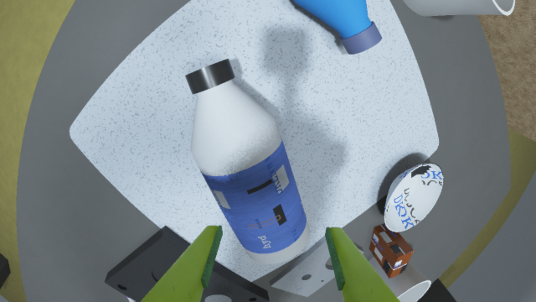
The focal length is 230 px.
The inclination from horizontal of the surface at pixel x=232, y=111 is 35 deg.
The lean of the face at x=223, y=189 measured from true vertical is 57 deg.
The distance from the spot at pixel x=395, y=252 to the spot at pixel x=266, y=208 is 7.3in.
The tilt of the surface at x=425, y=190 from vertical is 43 deg.
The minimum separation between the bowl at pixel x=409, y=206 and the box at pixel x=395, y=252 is 0.3in.
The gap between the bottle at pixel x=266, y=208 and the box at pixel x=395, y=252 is 4.8in.
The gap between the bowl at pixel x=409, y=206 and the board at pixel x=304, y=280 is 2.1in.
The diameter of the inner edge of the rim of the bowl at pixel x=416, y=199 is 3.6in.
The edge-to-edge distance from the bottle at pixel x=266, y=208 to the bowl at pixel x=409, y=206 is 3.5in.
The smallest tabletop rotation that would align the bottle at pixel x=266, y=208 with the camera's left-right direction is 72 deg.
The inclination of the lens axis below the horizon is 65 deg.
